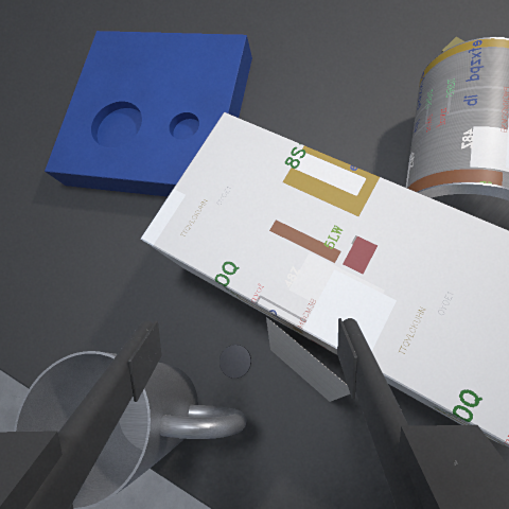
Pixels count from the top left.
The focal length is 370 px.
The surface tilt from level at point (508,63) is 12 deg.
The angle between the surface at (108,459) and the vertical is 5 deg.
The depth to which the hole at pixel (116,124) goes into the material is 9 mm.
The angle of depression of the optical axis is 70 deg.
